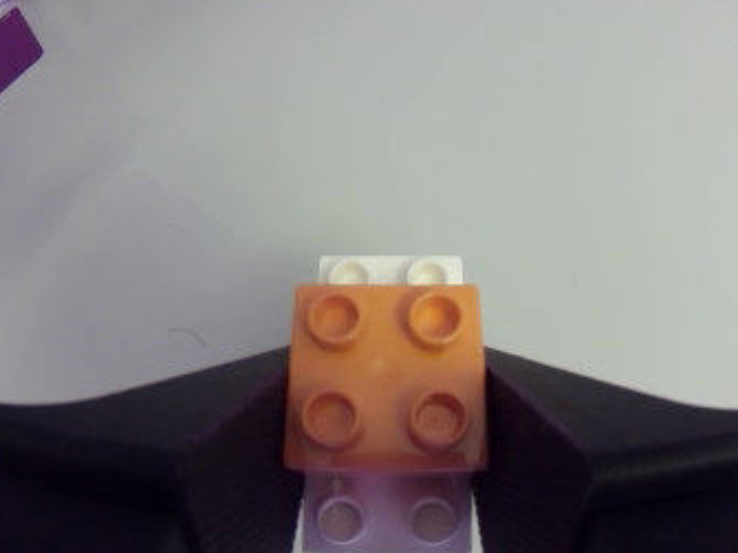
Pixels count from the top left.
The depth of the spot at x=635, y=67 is 10 in.
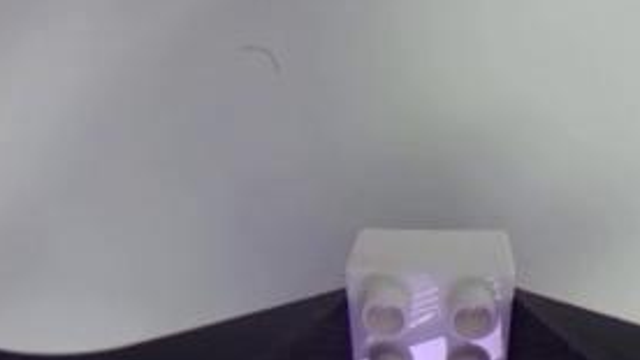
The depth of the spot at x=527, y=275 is 6 in.
